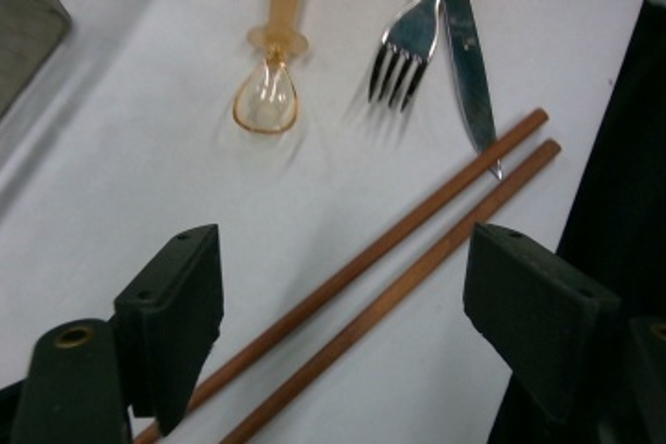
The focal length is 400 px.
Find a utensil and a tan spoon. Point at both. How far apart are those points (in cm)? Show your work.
Utensil: at (409, 39), depth ~ 19.3 cm
Tan spoon: at (267, 100), depth ~ 18.0 cm
Gap across the image ~ 7.5 cm
Depth gap = 19.3 - 18.0 = 1.3 cm
Distance = sqrt(gap across the image**2 + depth gap**2) = sqrt(7.5**2 + 1.3**2) = 7.6 cm
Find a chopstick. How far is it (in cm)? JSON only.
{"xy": [420, 271], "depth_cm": 16.1}
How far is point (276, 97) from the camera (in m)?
0.181
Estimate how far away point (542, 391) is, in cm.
7.5
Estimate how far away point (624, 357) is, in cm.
6.2
